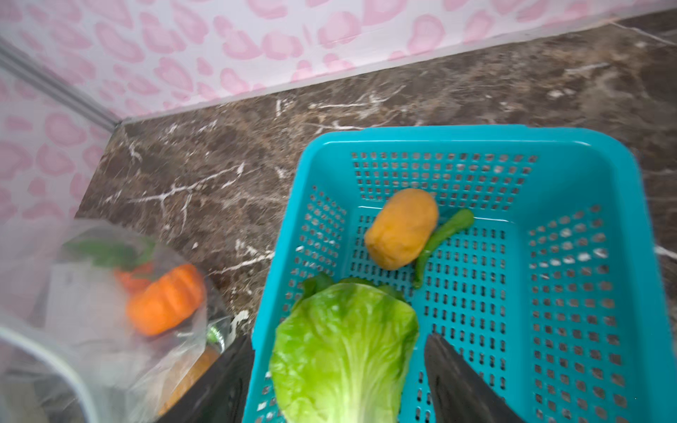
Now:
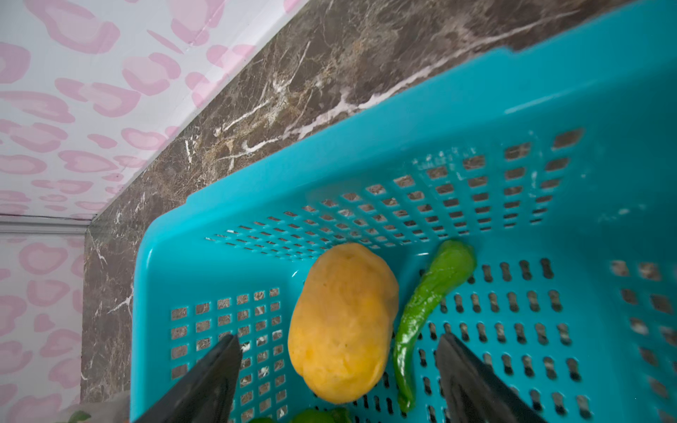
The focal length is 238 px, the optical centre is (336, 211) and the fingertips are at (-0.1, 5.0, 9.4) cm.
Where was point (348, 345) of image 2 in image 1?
[414, 228]
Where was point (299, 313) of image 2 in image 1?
[391, 207]
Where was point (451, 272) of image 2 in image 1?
[464, 220]
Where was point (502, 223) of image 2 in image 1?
[493, 203]
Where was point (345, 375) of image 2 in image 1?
[406, 244]
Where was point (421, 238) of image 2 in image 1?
[451, 204]
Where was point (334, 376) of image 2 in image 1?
[399, 243]
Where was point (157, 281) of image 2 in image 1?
[315, 163]
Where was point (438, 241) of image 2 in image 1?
[458, 208]
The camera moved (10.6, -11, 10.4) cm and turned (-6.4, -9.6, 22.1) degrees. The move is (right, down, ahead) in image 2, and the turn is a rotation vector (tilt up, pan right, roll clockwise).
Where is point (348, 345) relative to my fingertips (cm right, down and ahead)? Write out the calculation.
In image 1: (414, 228)
Lens distortion: small
Corrected for the turn = (414, 228) rotated by (6.4, 9.6, -22.1) degrees = (456, 161)
Disparity in y = 161 − 345 = -184 px
Pixels from centre = 161 − 211 = -50 px
Depth = (focal length × move down − pixels from centre × move ahead) / disparity = (238 × (-11) − (-50) × 10.4) / (-184) = (-2618 − (-520)) / (-184) = -2098 / (-184) = 11.4 cm
Right of the camera ≈ 0.6 cm
Down from the camera ≈ 6.0 cm
Offset = (right, down, depth) − fingertips = (0.6, 6.0, 11.4) − (-0.1, 5.0, 9.4) = (0.7, 1.0, 2.0) cm
If I closed now, would that point be between the fingertips? maybe
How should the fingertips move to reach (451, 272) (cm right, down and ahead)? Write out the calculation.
In image 1: (464, 220)
Lens distortion: small
Corrected for the turn = (464, 220) rotated by (6.4, 9.6, -22.1) degrees = (510, 130)
Disparity in y = 130 − 272 = -142 px
Pixels from centre = 130 − 211 = -81 px
Depth = (focal length × move down − pixels from centre × move ahead) / disparity = (238 × (-11) − (-81) × 10.4) / (-142) = (-2618 − (-842.4)) / (-142) = -1775.6 / (-142) = 12.5 cm
Right of the camera ≈ 6.1 cm
Down from the camera ≈ 3.0 cm
Offset = (right, down, depth) − fingertips = (6.1, 3.0, 12.5) − (-0.1, 5.0, 9.4) = (6.2, -2.0, 3.1) cm
If I closed now, would that point be between the fingertips? no
